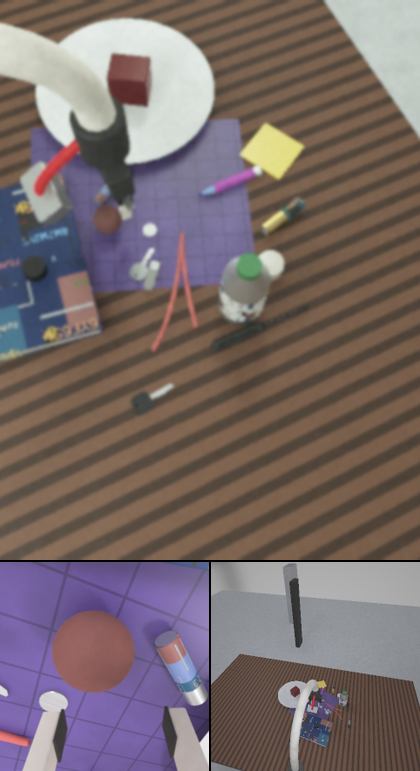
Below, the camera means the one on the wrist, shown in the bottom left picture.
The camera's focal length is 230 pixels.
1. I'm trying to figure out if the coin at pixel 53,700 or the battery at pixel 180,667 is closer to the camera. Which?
The battery.
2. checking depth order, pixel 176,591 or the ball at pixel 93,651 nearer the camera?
The ball at pixel 93,651.
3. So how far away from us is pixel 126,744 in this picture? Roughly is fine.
~183 mm.
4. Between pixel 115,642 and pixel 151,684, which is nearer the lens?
Pixel 115,642.
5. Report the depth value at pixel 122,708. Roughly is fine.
~161 mm.
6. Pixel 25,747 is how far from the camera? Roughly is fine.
~185 mm.
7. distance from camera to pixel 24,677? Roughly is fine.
~146 mm.
